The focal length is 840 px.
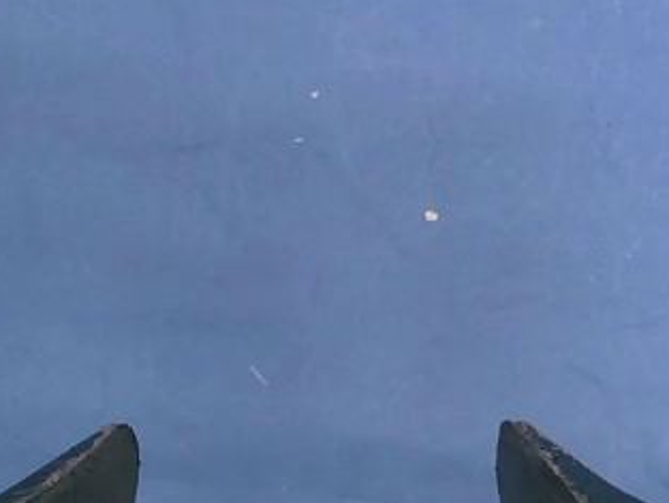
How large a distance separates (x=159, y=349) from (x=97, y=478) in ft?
0.37

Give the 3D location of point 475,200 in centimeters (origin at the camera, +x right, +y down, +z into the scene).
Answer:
(4.2, -1.5, 24.7)

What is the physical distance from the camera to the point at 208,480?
0.25m

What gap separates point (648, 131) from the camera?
0.25 meters

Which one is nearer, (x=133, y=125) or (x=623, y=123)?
(x=133, y=125)

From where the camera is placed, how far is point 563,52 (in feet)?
0.81

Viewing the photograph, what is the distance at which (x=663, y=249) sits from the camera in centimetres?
26.1

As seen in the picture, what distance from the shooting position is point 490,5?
239 millimetres

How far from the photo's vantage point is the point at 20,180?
222 mm

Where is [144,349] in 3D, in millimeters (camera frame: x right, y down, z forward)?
(-53, 28, 235)

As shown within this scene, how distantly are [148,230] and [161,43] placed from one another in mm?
49

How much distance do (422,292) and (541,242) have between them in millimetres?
40

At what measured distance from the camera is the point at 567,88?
247 millimetres

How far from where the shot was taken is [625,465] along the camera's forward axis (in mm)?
272

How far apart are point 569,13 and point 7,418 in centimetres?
19.7

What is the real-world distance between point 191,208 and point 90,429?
6.9 cm

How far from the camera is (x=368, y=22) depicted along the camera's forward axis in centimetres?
23.3

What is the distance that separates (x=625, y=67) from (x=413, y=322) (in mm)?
99

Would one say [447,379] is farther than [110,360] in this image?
Yes

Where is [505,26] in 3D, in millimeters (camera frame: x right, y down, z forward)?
(49, -64, 241)
